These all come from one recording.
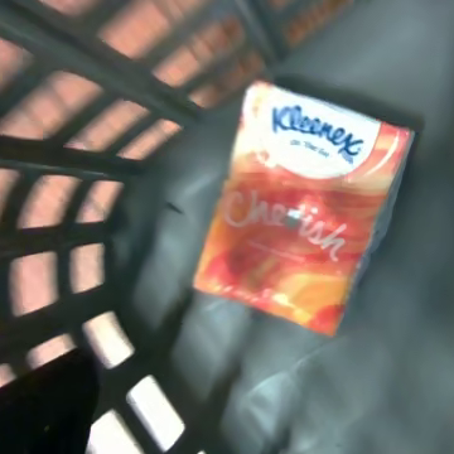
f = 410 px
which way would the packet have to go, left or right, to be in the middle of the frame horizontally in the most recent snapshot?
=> Left.
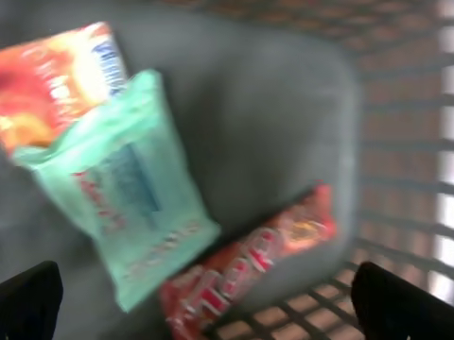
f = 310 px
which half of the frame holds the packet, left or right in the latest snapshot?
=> Left.
